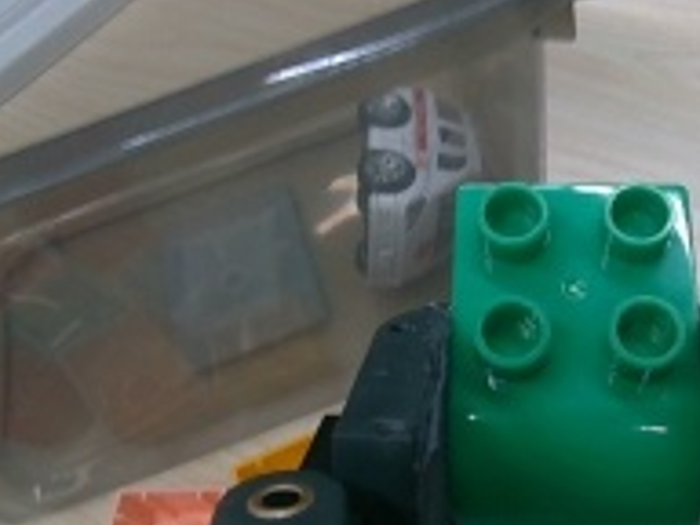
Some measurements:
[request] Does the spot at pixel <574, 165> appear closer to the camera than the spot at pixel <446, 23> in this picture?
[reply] no
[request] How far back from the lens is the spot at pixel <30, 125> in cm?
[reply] 38.5 cm
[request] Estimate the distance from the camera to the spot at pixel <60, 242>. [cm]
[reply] 16.3 cm
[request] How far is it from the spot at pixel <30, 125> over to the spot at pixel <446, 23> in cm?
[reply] 29.4 cm
